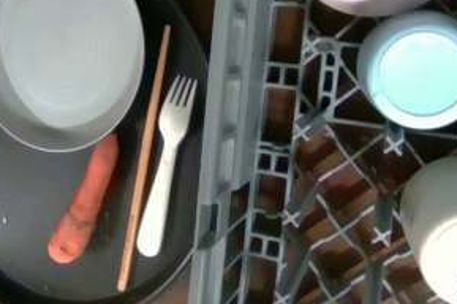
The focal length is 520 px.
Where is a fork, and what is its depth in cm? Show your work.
Location: (174, 114)
Edge pixels: (144, 253), (183, 79)
Apparent size = √((183 − 144)² + (253 − 79)²) = 178 px
Real size ≈ 15.7 cm
Distance = focal length × real size ÷ apparent size = 520 × 15.7 ÷ 178 = 45.9 cm
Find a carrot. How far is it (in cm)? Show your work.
Location: (70, 241)
Edge pixels: (59, 262), (117, 141)
Apparent size = √((117 − 59)² + (262 − 141)²) = 134 px
Real size ≈ 12.1 cm
Distance = focal length × real size ÷ apparent size = 520 × 12.1 ÷ 134 = 47.0 cm
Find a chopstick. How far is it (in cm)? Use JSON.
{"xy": [165, 46], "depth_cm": 42.6}
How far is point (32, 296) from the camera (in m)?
0.50
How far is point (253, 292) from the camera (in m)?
0.42
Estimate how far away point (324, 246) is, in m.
0.40
